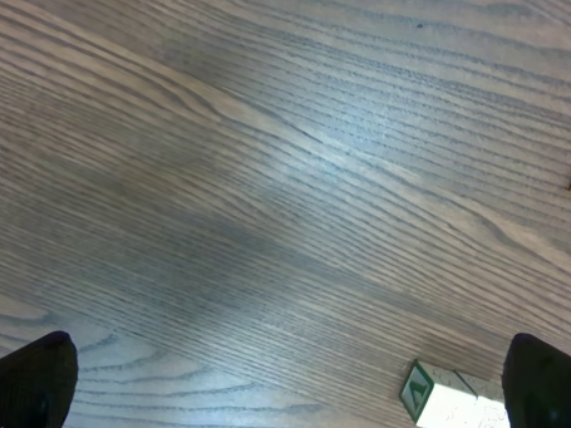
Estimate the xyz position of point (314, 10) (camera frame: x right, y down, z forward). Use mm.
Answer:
(17, -117, 233)

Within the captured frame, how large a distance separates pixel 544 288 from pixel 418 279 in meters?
0.091

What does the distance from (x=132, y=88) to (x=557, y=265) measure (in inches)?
11.62

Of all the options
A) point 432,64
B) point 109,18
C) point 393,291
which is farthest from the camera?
point 393,291

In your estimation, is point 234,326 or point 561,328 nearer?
point 234,326

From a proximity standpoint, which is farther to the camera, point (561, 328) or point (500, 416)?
point (561, 328)

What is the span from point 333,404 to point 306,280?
0.091 m

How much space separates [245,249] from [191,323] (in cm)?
5.8

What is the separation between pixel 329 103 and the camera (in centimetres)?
24.2

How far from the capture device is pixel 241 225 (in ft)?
0.814

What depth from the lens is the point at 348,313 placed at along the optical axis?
265 mm

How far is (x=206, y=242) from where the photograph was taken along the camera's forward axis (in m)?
0.248

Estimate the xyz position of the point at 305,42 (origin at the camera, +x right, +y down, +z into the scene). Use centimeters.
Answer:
(1.2, -9.9, 23.5)

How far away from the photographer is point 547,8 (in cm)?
24.7

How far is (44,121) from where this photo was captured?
22.7 cm

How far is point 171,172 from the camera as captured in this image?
23.9 cm

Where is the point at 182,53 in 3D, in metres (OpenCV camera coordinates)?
(-0.058, -0.091, 0.229)

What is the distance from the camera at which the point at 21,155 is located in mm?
228

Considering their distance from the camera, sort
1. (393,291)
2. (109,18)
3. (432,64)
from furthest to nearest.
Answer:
(393,291) → (432,64) → (109,18)

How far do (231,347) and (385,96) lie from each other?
18.3 cm

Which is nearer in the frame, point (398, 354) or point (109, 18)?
point (109, 18)

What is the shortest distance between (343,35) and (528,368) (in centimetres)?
20.7

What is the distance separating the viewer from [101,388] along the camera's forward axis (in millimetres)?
256
